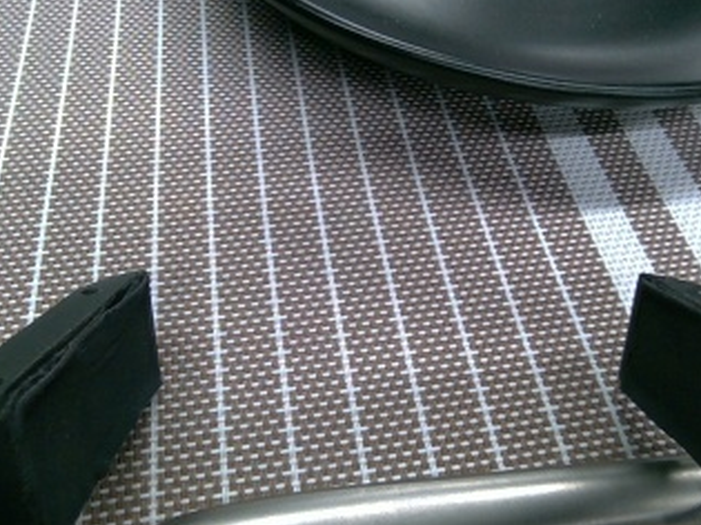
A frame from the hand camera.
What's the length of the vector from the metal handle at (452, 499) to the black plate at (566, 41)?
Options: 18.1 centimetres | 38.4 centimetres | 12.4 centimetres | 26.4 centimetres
12.4 centimetres
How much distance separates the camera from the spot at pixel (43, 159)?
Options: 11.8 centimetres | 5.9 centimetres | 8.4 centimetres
11.8 centimetres
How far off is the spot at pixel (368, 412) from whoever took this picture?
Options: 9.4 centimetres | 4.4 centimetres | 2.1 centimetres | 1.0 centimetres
9.4 centimetres
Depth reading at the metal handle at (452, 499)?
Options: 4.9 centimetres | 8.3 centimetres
8.3 centimetres
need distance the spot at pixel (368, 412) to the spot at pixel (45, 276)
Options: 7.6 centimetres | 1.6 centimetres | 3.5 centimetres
7.6 centimetres
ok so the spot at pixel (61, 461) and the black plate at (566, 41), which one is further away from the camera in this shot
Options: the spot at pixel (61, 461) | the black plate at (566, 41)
the black plate at (566, 41)
